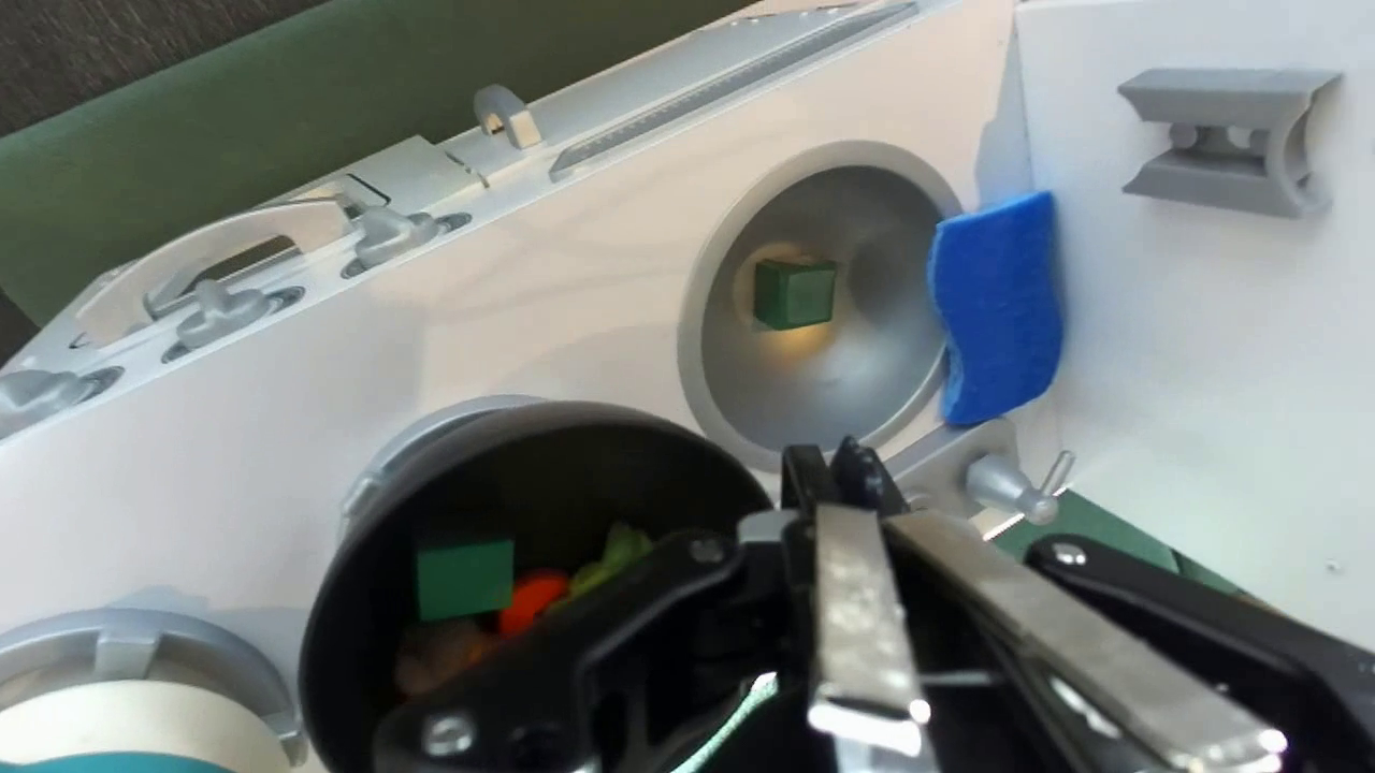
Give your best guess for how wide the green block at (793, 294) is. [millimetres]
43 millimetres
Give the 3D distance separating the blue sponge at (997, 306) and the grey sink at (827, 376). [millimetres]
95 millimetres
